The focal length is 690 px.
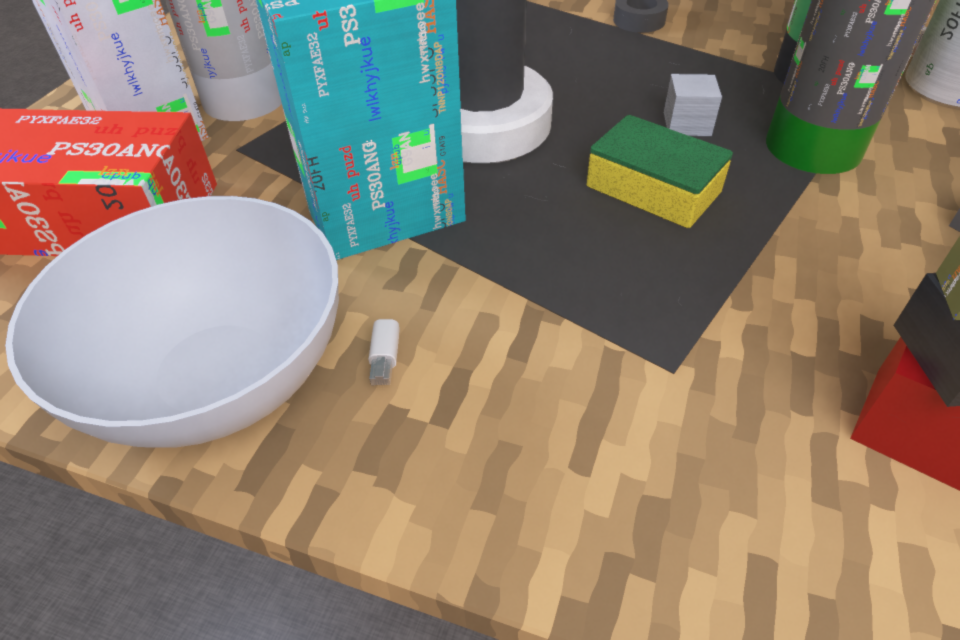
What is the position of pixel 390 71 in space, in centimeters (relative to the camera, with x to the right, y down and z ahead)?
(-5.3, -14.6, 40.4)

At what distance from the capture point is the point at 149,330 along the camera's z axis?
42.9 cm

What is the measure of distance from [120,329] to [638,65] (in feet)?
1.69

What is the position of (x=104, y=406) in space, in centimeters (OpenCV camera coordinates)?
(-20.8, 4.8, 38.0)

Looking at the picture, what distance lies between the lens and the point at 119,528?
53.59 inches

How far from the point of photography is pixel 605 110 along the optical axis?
2.005 ft

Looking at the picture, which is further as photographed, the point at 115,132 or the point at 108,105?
the point at 108,105

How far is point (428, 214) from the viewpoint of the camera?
490 mm

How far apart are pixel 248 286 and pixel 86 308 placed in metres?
0.09

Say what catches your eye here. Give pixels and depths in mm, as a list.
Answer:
- bowl (177,321): 438 mm
- sponge (658,169): 488 mm

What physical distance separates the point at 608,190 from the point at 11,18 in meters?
3.46

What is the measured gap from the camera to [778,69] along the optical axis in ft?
2.10

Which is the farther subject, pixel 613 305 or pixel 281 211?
pixel 613 305

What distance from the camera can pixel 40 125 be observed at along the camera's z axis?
492mm

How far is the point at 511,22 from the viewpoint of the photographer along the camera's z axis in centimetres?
50.3

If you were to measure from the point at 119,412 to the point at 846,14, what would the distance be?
522 mm

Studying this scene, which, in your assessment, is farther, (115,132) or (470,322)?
(115,132)

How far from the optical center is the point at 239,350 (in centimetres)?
42.5
